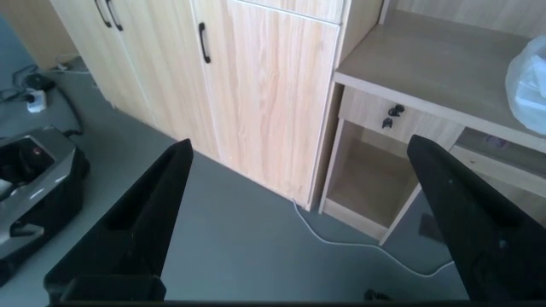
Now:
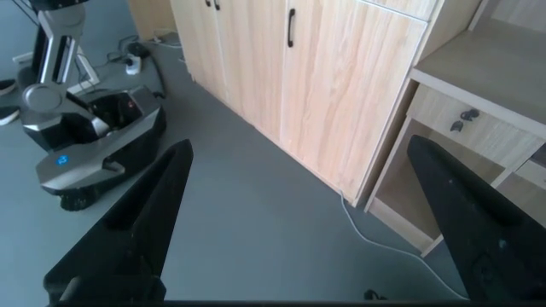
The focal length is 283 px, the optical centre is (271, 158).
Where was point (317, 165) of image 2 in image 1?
[263, 177]
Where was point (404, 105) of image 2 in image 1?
[334, 108]
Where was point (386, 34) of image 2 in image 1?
[302, 41]
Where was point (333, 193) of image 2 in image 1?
[284, 201]
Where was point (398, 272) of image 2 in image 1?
[361, 267]
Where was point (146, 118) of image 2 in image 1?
[60, 163]
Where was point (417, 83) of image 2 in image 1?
[342, 86]
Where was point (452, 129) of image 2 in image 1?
[383, 126]
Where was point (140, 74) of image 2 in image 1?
[47, 110]
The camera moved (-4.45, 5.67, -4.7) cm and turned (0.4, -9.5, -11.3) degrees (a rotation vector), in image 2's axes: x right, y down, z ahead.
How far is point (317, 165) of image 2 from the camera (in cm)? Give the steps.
Match in image 1: (263, 177)
Lens distortion: small
Corrected for the turn = (263, 177) rotated by (-0.4, 9.5, 11.3) degrees = (306, 182)
Parallax in y = 182 - 165 = 17 px
Pixels from centre = 182 - 158 = 24 px
Depth = (focal length * move down - pixels from centre * move ahead) / parallax = (283 * 5.67 - 24 * (-4.7)) / 17 = (1604.61 - (-112.8)) / 17 = 1717.41 / 17 = 101.0 cm
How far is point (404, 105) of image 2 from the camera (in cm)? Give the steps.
Match in image 1: (334, 108)
Lens distortion: small
Corrected for the turn = (334, 108) rotated by (-0.4, 9.5, 11.3) degrees = (394, 126)
Parallax in y = 126 - 105 = 21 px
Pixels from centre = 126 - 158 = -32 px
Depth = (focal length * move down - pixels from centre * move ahead) / parallax = (283 * 5.67 - (-32) * (-4.7)) / 21 = (1604.61 - 150.4) / 21 = 1454.21 / 21 = 69.2 cm
